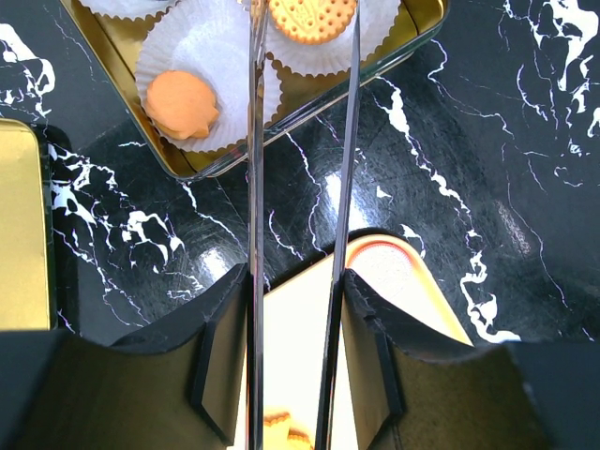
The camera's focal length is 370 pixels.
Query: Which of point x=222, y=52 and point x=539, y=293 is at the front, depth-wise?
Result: point x=222, y=52
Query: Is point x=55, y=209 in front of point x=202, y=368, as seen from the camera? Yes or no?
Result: no
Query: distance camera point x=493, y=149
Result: 24.7 cm
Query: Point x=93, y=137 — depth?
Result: 24.1 cm
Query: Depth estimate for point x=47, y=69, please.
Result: 23.3 cm
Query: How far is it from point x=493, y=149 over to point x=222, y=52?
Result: 18.8 cm
